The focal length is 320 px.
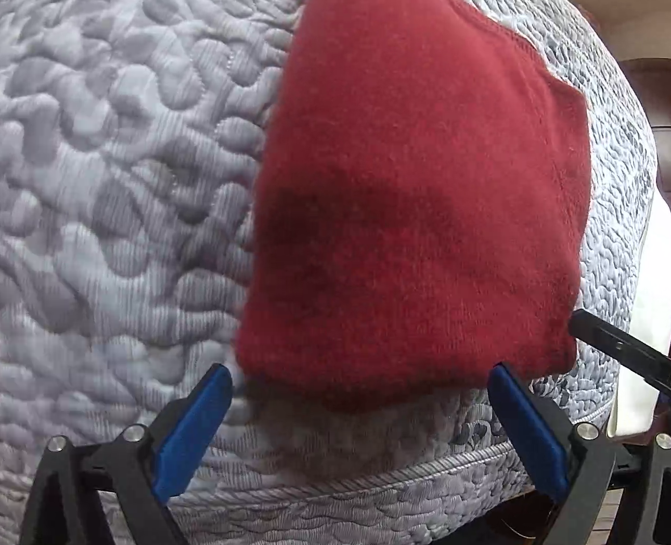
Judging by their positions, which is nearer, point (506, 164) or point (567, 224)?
point (506, 164)

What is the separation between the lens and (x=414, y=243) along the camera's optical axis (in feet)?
0.333

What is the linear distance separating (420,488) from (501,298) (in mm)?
162

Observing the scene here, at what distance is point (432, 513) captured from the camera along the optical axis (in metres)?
0.200

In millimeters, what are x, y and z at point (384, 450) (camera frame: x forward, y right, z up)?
(172, 28, -109)

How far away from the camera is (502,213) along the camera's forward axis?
0.413 feet

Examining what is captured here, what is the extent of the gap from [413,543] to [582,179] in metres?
0.332

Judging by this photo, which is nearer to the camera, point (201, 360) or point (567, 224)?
point (201, 360)

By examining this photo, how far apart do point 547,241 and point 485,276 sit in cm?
6.6

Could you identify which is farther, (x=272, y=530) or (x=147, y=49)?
(x=272, y=530)

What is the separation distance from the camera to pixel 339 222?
0.095 metres

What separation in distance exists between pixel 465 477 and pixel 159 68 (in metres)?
0.336

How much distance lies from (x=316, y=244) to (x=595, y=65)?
19.91 inches

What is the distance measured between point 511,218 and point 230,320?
0.132 metres

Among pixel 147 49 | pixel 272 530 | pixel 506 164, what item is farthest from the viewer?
pixel 272 530

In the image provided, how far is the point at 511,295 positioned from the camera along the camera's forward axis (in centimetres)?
13.5

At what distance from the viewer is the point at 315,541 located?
0.165 m

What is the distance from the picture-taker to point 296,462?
0.476 ft

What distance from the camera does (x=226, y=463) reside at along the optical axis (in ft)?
0.419

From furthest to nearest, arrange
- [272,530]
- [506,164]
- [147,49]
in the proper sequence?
[272,530] → [506,164] → [147,49]

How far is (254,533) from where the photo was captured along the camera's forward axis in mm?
146

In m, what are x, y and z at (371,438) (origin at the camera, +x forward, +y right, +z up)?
(0.166, 0.019, -0.096)

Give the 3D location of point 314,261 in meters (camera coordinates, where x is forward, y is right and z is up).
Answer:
(0.096, -0.006, 0.003)
